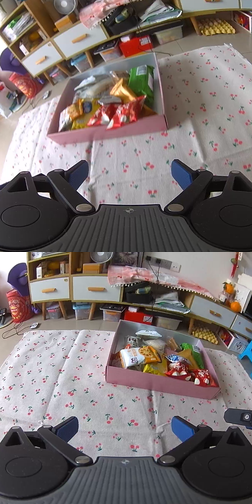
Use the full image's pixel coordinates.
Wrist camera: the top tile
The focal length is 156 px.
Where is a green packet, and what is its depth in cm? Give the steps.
Pixel: (142, 81)
Opposite edges: (128, 86), (153, 86)
Size in pixels = 153 - 128 = 25 px
Real size ≈ 4.7 cm
Depth = focal length × real size / size in pixels = 156 × 4.7 / 25 = 29.3 cm
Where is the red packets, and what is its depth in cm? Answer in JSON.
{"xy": [117, 114], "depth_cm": 23.7}
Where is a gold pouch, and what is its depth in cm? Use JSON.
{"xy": [123, 90], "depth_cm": 28.2}
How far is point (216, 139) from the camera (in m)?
0.219
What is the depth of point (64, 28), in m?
0.854
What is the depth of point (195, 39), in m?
0.916
